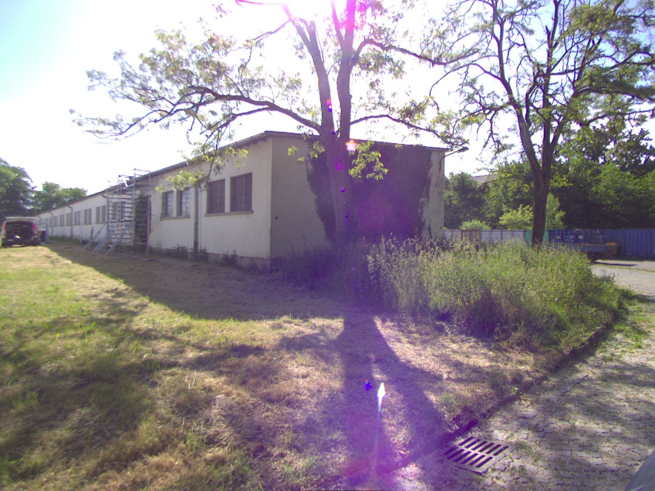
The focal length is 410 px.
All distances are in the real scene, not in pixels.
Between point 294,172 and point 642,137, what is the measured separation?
3402 inches

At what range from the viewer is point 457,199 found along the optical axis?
67.3 metres

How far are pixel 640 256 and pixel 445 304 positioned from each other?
3574cm

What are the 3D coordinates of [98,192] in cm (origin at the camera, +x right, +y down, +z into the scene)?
(-1846, -415, 3372)

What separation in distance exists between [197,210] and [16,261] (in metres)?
6.84

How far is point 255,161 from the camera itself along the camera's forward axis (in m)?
14.4

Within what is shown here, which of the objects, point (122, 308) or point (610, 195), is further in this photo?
point (610, 195)

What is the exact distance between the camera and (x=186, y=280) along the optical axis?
38.1 ft

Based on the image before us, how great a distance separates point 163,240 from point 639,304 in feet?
67.8

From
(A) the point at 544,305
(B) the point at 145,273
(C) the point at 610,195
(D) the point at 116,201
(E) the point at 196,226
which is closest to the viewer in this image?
(A) the point at 544,305

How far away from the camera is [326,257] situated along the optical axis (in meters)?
11.1

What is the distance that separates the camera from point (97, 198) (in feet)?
117

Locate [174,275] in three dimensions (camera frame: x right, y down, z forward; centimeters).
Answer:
(-477, 90, 1296)

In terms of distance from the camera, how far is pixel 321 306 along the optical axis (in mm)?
8168

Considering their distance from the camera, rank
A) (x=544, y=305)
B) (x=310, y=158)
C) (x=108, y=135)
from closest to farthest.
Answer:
(x=544, y=305)
(x=108, y=135)
(x=310, y=158)

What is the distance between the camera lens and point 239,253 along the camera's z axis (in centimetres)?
1529

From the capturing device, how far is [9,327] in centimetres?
558

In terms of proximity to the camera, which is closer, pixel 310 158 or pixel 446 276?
pixel 446 276

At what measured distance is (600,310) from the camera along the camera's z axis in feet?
26.0

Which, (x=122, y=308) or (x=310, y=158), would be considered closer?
(x=122, y=308)

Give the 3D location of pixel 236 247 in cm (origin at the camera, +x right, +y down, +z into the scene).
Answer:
(-339, 8, 1549)

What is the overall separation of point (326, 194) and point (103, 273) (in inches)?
298

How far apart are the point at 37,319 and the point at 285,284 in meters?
5.85
